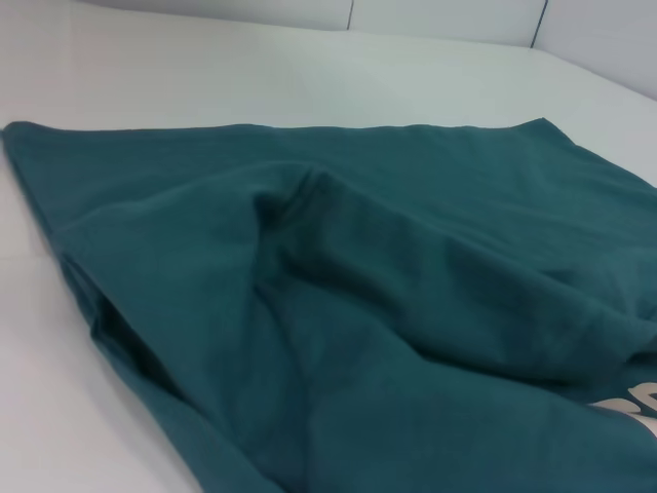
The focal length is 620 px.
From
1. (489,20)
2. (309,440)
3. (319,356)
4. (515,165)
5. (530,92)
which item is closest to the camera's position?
(309,440)

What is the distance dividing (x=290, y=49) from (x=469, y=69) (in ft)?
0.881

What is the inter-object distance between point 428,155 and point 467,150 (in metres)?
0.052

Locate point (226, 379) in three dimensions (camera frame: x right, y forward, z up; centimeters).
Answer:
(-3.9, 25.7, -5.3)

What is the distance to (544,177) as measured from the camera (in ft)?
1.846

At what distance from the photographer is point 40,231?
33.9 centimetres

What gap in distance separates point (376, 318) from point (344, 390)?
4.9 cm

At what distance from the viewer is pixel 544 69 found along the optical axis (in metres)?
0.991

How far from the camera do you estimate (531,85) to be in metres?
0.880

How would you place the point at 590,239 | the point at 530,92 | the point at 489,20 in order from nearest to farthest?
the point at 590,239 → the point at 530,92 → the point at 489,20

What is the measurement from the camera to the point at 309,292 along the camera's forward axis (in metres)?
0.307

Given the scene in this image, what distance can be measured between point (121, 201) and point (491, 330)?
8.95 inches

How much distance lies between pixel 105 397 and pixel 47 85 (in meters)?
0.371

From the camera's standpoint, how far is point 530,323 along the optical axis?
30.2 centimetres

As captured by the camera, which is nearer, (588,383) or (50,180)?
(588,383)

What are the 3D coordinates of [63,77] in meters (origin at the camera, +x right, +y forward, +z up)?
(-0.225, 0.551, 0.151)

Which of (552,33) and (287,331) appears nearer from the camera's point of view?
(287,331)

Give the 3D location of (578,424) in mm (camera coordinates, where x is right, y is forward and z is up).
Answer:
(98, 241, -67)

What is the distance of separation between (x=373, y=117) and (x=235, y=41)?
0.252 meters

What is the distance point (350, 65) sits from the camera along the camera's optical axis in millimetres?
787

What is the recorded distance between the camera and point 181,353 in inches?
9.94

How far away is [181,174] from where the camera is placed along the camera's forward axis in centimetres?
43.0

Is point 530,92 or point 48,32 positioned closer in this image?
point 48,32
